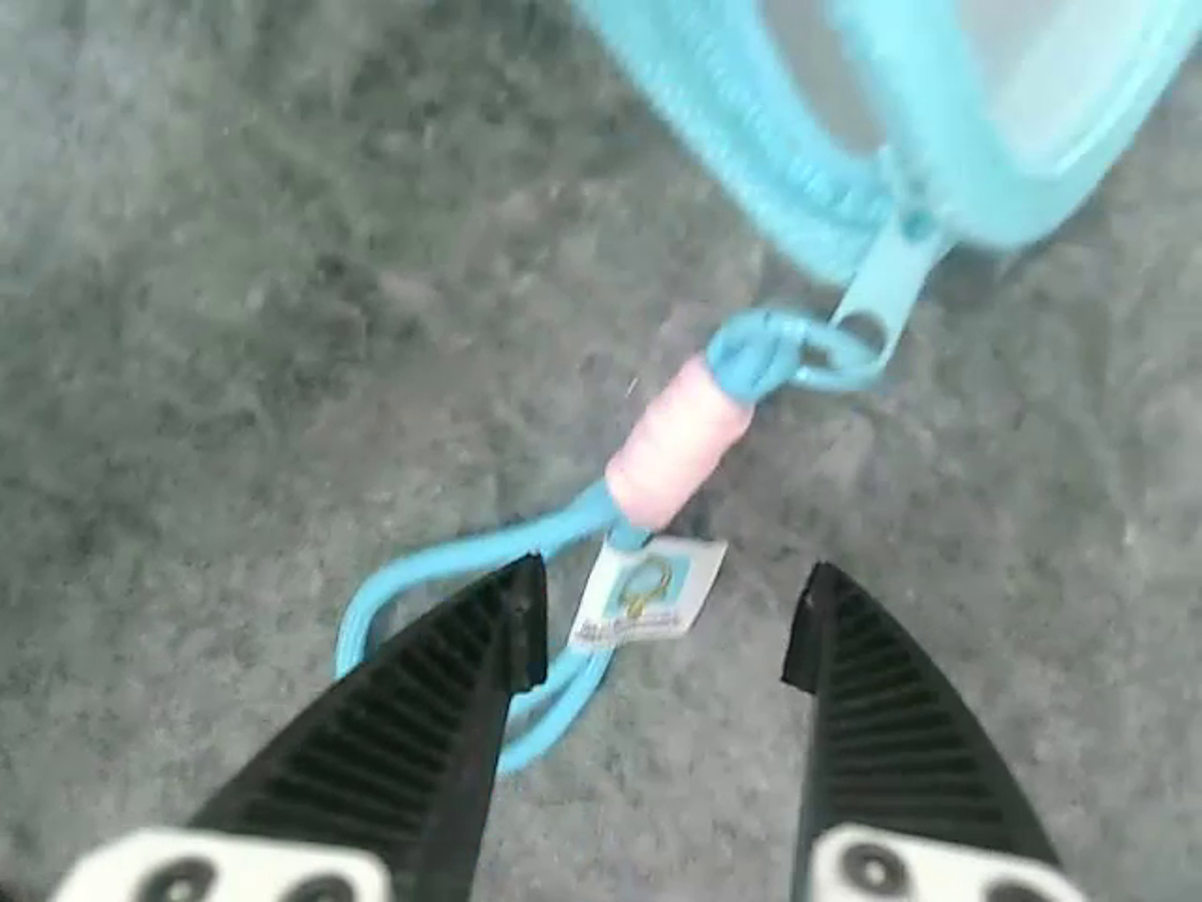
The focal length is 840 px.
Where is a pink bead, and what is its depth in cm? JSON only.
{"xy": [678, 442], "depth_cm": 16.3}
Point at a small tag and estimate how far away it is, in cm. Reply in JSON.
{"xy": [645, 592], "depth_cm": 18.4}
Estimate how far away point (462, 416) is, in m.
0.172
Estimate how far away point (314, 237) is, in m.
0.162
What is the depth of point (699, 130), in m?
0.159
